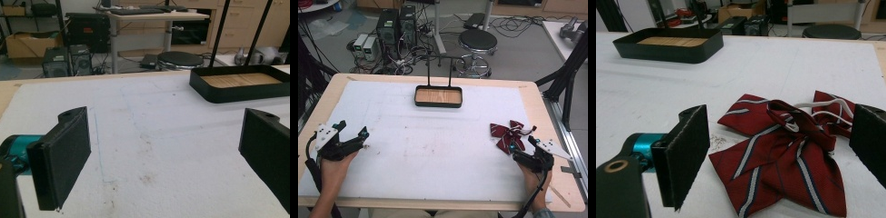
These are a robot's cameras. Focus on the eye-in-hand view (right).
depth gap the spot at pixel (x=652, y=66) vs the spot at pixel (x=730, y=131)	5.6 inches
the spot at pixel (x=620, y=92) distance from viewpoint	11.3 inches
depth at the spot at pixel (x=823, y=135)	6.0 inches
